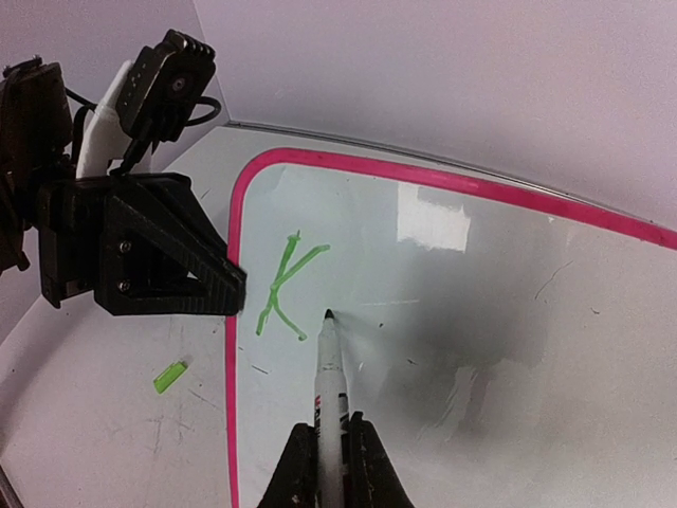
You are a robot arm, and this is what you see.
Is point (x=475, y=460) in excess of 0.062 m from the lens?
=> yes
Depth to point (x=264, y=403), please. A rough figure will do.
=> 0.17 m
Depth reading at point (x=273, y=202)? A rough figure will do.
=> 0.14 m
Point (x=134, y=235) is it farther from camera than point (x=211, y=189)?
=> no
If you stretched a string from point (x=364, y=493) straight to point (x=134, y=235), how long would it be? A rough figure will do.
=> 0.15 m
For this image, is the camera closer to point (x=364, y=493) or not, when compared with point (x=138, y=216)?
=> yes
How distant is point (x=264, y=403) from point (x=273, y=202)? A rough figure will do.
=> 0.10 m
